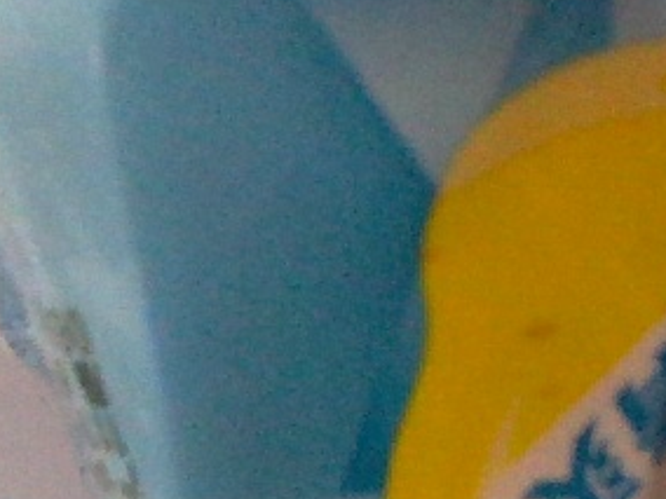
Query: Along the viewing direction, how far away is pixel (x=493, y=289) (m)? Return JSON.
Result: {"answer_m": 0.053}
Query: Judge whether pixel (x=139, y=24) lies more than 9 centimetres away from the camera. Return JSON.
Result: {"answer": false}
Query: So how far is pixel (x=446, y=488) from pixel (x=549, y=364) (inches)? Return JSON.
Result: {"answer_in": 0.4}
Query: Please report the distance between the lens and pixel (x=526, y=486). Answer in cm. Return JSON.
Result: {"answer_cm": 5.5}
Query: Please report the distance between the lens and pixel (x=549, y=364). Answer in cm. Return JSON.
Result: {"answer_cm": 5.4}
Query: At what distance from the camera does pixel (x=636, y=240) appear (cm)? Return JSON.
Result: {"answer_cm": 5.4}
